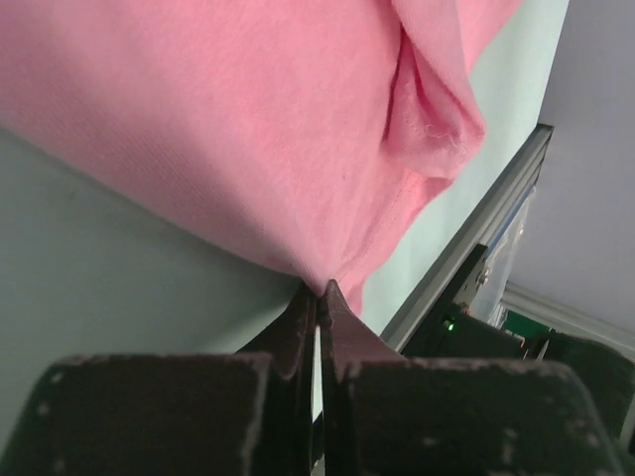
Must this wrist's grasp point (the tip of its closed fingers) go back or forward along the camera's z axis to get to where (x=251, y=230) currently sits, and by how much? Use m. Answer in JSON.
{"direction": "back", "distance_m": 0.039}

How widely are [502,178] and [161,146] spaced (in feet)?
1.232

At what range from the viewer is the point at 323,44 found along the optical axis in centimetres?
11.0

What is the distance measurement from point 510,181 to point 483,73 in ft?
0.653

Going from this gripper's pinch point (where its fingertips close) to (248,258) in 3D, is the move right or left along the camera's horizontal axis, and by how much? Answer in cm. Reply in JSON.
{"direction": "left", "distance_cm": 2.0}

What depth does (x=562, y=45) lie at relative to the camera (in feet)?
1.339

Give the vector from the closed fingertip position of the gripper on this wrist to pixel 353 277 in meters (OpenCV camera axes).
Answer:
(0.016, -0.002, 0.015)

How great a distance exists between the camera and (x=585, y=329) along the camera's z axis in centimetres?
59.2

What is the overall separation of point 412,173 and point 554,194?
17.02 inches

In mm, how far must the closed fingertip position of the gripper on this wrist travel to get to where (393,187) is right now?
58

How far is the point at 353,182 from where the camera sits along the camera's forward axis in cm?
14.6

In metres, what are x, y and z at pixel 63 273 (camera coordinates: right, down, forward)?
(-0.052, 0.007, 0.078)

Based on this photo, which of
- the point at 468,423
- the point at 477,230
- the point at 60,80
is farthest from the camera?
the point at 477,230

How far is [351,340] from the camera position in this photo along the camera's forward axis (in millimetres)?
86

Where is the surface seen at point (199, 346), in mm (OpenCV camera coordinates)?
(-36, 31, 115)

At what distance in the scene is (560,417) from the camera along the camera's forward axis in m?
0.031

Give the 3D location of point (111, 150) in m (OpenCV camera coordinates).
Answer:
(-0.041, -0.018, 0.076)

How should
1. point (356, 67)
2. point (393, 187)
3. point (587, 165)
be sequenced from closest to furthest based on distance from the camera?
point (356, 67) < point (393, 187) < point (587, 165)

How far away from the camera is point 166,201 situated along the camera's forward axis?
90 mm

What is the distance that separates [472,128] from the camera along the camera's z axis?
0.185 metres

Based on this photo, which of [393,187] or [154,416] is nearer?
[154,416]

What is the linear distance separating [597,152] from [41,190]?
0.546m

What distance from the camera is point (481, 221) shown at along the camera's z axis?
344 mm

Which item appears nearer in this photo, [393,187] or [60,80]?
[60,80]

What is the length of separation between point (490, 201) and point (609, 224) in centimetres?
24.9

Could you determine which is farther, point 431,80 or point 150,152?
point 431,80

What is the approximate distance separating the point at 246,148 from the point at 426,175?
10.0 centimetres
